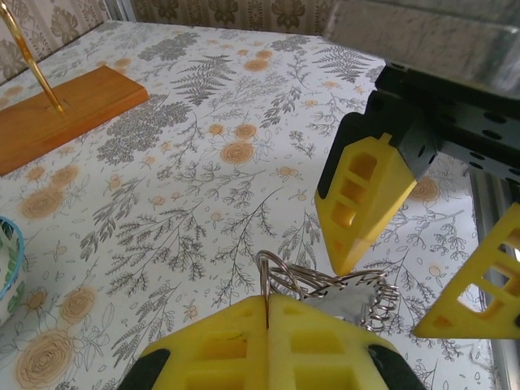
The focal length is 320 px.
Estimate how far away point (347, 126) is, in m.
0.128
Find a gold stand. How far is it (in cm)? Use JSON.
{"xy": [45, 121], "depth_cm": 41.4}
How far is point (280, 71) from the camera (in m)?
0.499
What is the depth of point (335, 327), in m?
0.071
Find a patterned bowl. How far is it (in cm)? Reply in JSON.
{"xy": [17, 275], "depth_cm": 22.8}
